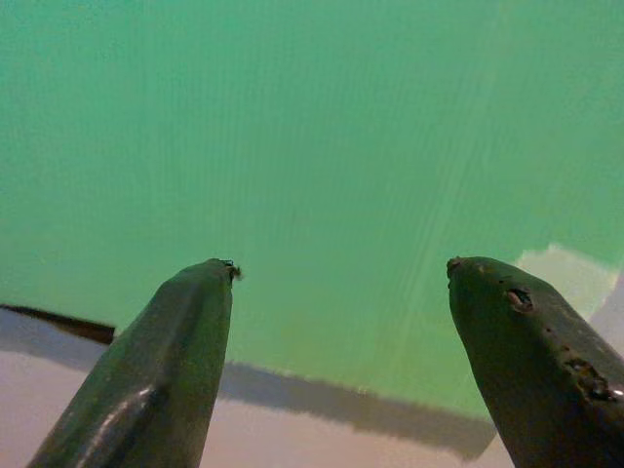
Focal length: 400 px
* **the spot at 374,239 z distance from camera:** 16.7 centimeters
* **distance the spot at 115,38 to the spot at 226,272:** 11.5 centimeters
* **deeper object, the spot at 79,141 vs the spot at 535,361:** the spot at 79,141
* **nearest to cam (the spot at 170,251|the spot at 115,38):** the spot at 115,38
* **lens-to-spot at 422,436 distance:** 22.2 centimeters
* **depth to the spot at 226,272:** 9.5 centimeters
